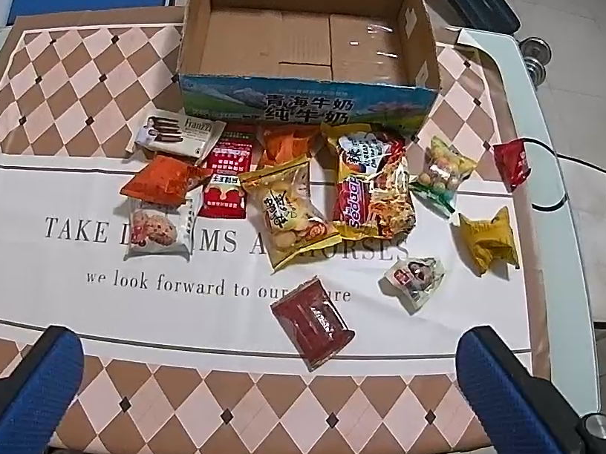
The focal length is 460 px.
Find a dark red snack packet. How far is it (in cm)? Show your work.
Location: (307, 312)
Endpoints: (292, 291), (334, 353)
Span in the image = √((334 - 292)² + (353 - 291)²) = 75 px
True span ≈ 9.1 cm
Distance from the camera = focal length × true span / span in the image = 460 × 9.1 / 75 = 55.8 cm
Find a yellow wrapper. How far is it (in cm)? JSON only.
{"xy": [489, 242], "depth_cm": 54.9}
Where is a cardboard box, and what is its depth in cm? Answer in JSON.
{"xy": [283, 41], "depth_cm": 71.9}
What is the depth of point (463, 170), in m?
0.616
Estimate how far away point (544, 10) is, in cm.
185.4
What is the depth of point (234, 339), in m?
0.525
